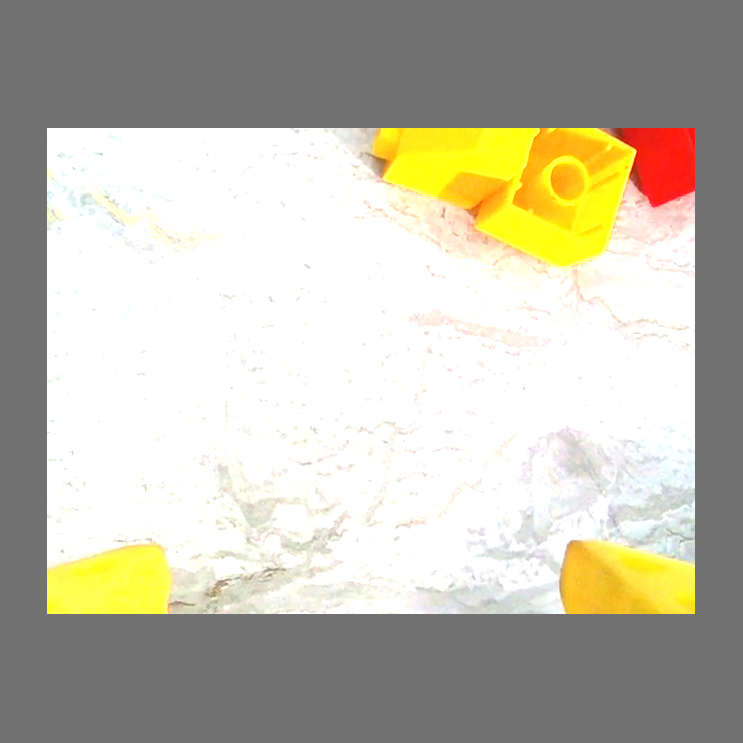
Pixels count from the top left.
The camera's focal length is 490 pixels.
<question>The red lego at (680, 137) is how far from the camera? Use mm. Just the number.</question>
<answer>145</answer>
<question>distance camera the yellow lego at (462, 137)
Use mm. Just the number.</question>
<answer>121</answer>
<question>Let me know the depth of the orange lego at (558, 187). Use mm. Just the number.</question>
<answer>137</answer>
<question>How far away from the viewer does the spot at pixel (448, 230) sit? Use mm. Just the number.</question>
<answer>149</answer>
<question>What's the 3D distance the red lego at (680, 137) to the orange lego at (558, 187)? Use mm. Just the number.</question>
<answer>42</answer>
